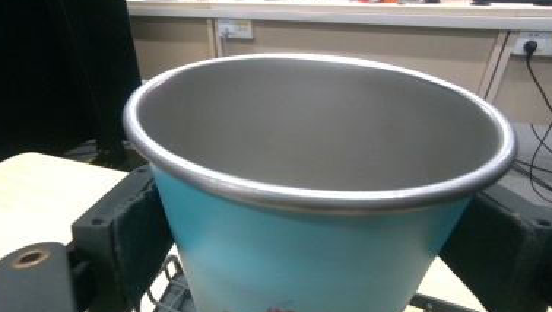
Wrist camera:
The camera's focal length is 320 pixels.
**Question:** So how far away from us is the wooden counter near [370, 24] in this picture? Use a full sentence.
**Answer:** The camera sees the wooden counter near [370, 24] at a depth of 126.5 cm.

**Question:** Out of the spot at pixel [257, 101] and the spot at pixel [24, 5], which is closer in? Use a full sentence.
**Answer:** Weighing the spot at pixel [257, 101] against the spot at pixel [24, 5] for camera distance, the nearer is the spot at pixel [257, 101].

**Question:** Any idea how far the wooden counter near [370, 24] is from the spot at pixel [422, 32]? Use a full sentence.
**Answer:** The wooden counter near [370, 24] and the spot at pixel [422, 32] sit about 20.0 cm from each other.

**Question:** What distance is the spot at pixel [197, 255] from the camera at? Use a full sentence.
**Answer:** The spot at pixel [197, 255] is at a depth of 6.7 cm.

**Question:** Measure how far the spot at pixel [497, 133] and the spot at pixel [197, 255] are from each other. Reply in plain English.
**Answer:** Straight-line distance, the spot at pixel [497, 133] to the spot at pixel [197, 255]: 6.8 cm.

**Question:** Now find how far the spot at pixel [24, 5] is from the spot at pixel [384, 56]. Use a full sentence.
**Answer:** The actual distance between the spot at pixel [384, 56] and the spot at pixel [24, 5] is close to 138.7 cm.

**Question:** Along the viewing direction, how far away is the spot at pixel [416, 40]? Use a full sentence.
**Answer:** In camera coordinates, the spot at pixel [416, 40] has a depth of 123.8 cm.

